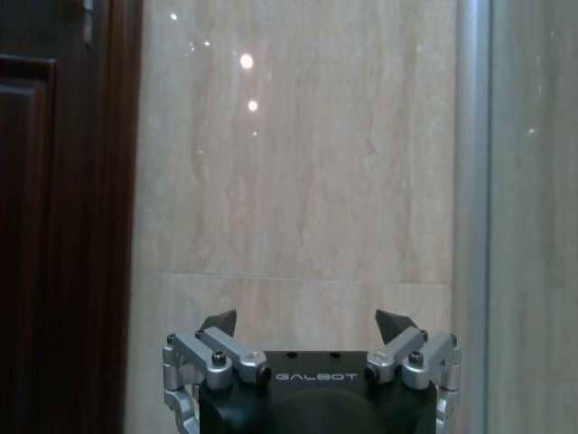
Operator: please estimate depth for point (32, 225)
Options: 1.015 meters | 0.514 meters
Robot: 0.514 meters
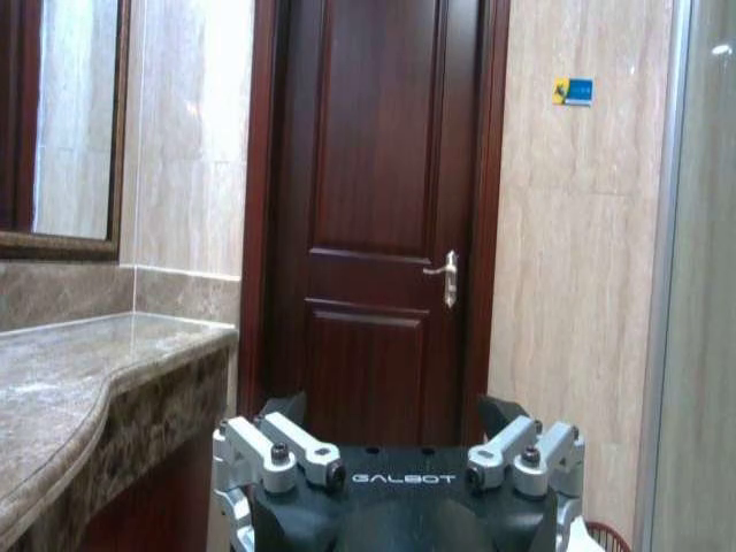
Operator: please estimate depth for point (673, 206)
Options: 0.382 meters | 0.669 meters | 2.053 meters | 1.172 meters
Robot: 1.172 meters
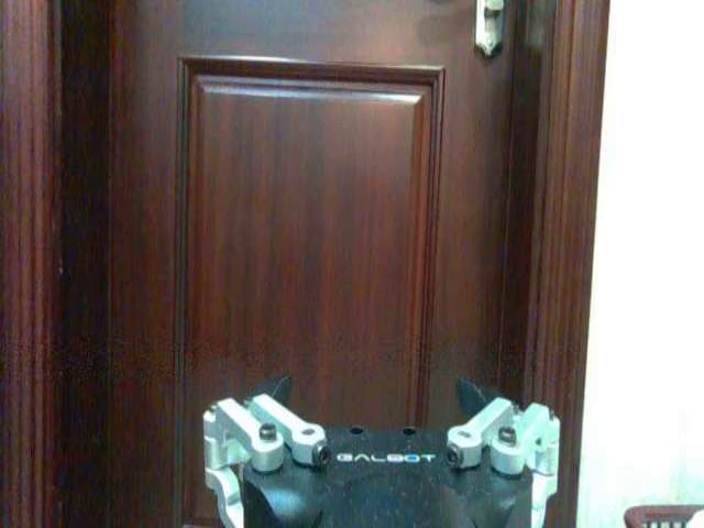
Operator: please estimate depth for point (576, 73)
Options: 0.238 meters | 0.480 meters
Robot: 0.480 meters
